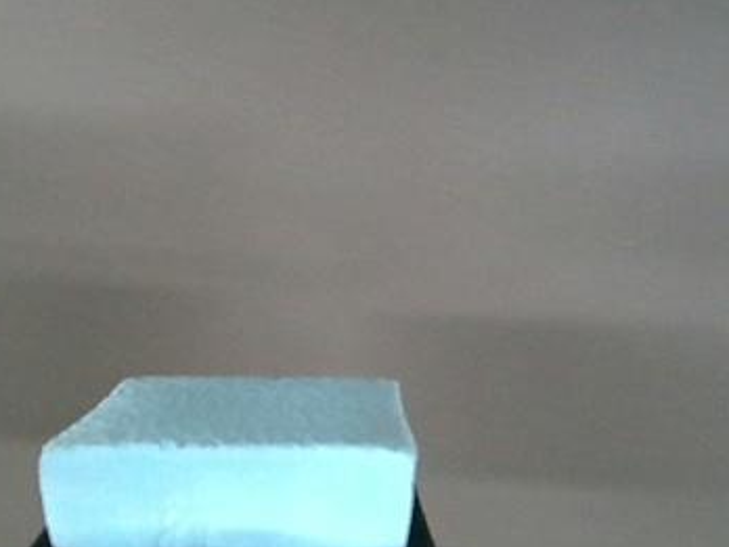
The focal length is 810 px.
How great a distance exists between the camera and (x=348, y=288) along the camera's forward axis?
298 millimetres

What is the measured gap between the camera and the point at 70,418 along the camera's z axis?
308 mm

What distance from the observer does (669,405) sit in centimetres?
32.1

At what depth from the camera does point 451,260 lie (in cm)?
29.8

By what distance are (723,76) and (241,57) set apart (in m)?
0.163

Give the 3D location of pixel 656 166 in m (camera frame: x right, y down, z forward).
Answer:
(0.101, -0.038, 0.291)

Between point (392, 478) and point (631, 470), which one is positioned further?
point (631, 470)

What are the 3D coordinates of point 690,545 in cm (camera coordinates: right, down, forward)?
(12.8, 10.8, 34.1)

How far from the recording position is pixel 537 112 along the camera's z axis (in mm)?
283

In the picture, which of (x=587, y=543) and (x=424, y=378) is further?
(x=587, y=543)

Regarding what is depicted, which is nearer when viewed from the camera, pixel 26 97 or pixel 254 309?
pixel 26 97

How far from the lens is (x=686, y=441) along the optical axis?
1.068 ft

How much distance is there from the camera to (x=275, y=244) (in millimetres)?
292

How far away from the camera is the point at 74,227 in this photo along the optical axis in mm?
285

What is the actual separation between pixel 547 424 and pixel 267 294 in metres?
0.118

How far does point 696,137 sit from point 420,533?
0.675ft

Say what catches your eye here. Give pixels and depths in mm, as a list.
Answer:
- blue block (229,462): 117 mm

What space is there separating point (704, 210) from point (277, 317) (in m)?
0.157
